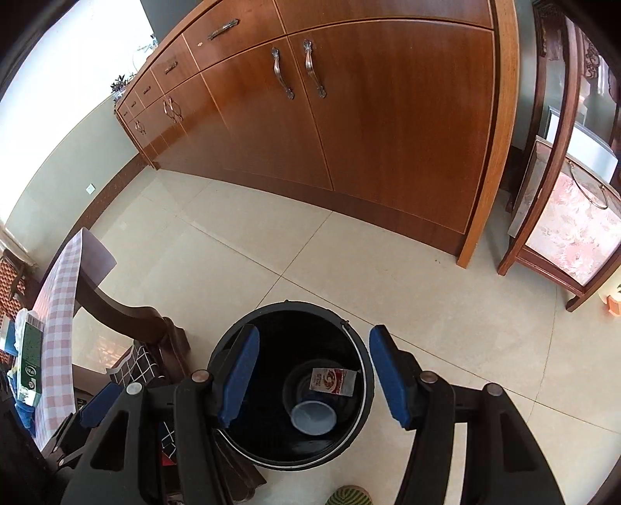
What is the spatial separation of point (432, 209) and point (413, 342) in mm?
309

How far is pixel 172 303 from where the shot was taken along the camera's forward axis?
75.2 cm

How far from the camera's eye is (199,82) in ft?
1.75

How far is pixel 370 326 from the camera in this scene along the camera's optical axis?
54.4 cm

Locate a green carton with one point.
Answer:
[30, 361]

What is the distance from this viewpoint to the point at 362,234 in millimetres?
696

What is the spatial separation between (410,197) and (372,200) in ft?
0.38

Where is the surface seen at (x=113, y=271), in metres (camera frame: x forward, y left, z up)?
(1.027, 1.166, -0.024)

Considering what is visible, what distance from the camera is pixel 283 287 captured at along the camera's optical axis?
0.67 m

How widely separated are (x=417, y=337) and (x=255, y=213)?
27.76 inches

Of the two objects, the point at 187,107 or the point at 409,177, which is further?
the point at 187,107

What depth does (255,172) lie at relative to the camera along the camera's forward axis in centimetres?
83.8

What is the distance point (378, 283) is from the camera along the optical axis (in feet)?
1.96

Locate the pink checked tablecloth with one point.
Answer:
(58, 311)

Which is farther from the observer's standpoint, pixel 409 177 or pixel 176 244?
pixel 176 244

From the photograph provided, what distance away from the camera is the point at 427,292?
54.9cm

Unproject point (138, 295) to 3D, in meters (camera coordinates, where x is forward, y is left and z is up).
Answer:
(0.839, 0.766, -0.120)

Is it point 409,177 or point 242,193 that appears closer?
point 409,177

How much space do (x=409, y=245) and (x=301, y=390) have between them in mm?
472
